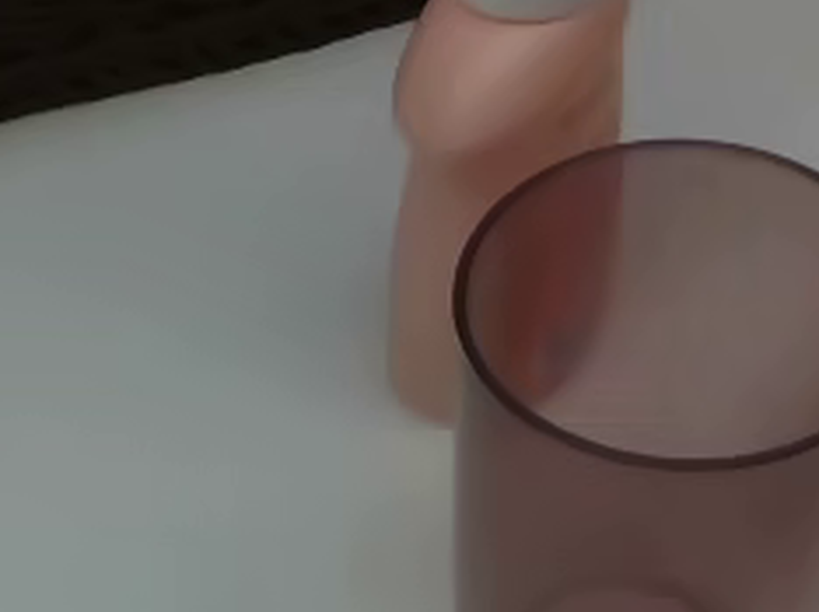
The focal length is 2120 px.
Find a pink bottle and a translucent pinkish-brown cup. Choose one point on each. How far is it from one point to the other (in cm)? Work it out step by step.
Pink bottle: at (512, 75), depth ≈ 38.5 cm
Translucent pinkish-brown cup: at (691, 316), depth ≈ 37.7 cm
Difference in the image plane ≈ 5.4 cm
Depth difference = 38.5 − 37.7 = 0.8 cm
Straight-line distance = √(difference in the image plane² + depth difference²) = √(5.4² + 0.8²) = 5.5 cm
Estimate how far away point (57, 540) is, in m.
0.439
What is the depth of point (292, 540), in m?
0.435
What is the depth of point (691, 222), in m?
0.361
